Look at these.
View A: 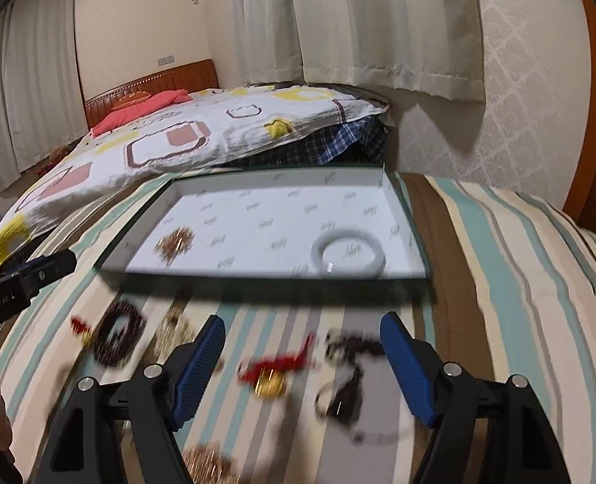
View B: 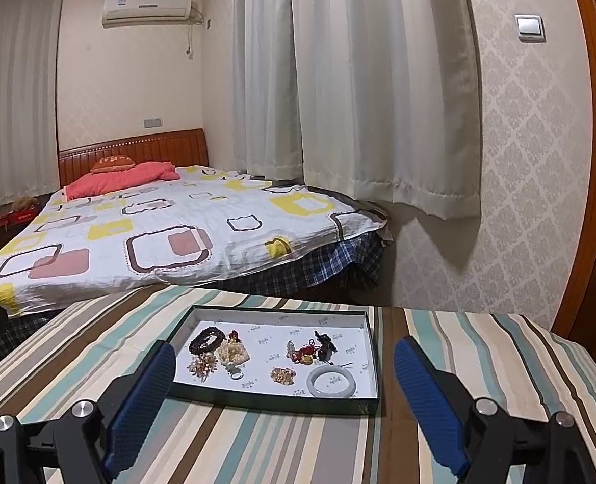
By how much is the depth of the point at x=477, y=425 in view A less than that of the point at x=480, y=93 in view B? 24.9 inches
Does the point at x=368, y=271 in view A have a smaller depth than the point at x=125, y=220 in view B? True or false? True
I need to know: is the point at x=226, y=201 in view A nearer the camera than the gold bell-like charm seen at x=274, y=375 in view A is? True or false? False
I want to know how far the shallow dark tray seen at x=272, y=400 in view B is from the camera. About 14.1 inches
